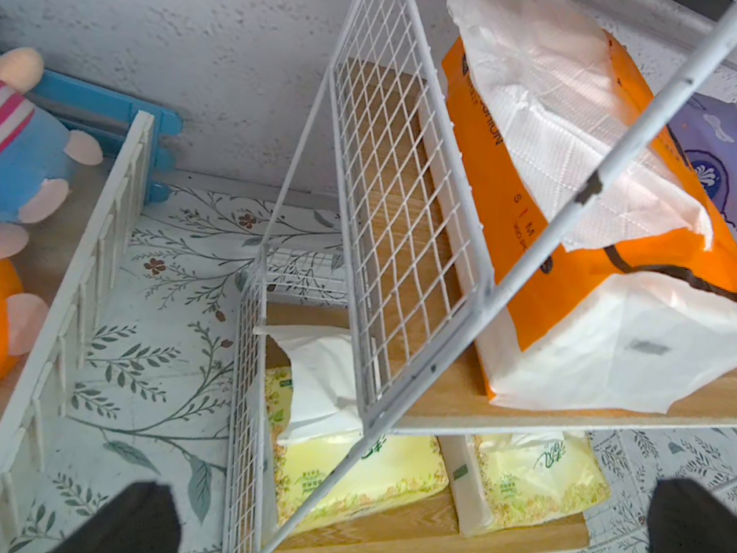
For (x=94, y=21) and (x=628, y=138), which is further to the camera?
(x=94, y=21)

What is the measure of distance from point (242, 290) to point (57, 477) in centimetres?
16.5

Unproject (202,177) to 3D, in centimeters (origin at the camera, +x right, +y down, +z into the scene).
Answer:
(-16.1, -9.4, 53.5)

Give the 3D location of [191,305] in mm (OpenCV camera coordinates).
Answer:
(-141, 18, 456)

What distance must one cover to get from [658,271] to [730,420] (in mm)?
145

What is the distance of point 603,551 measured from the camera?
0.47m

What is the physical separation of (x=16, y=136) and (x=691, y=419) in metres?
0.39

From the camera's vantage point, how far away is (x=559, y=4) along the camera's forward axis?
0.21m

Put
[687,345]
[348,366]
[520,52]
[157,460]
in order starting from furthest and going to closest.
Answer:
1. [157,460]
2. [348,366]
3. [520,52]
4. [687,345]

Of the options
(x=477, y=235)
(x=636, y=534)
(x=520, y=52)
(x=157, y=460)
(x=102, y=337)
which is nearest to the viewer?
(x=477, y=235)

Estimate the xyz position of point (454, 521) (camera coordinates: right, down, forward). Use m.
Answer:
(0.067, 0.171, 0.419)

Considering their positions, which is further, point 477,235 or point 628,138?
point 477,235

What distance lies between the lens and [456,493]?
419 mm

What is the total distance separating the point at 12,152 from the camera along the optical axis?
12.85 inches

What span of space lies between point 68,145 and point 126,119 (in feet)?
0.20

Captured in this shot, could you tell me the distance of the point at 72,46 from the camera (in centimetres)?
43.8

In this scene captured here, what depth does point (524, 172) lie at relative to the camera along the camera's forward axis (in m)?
0.15

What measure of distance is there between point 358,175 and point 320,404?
0.14 m

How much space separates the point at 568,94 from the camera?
0.19m

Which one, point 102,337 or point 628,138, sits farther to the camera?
point 102,337

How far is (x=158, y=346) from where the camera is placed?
429mm

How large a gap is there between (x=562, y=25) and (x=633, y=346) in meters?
0.13

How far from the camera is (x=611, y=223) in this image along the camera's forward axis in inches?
5.88
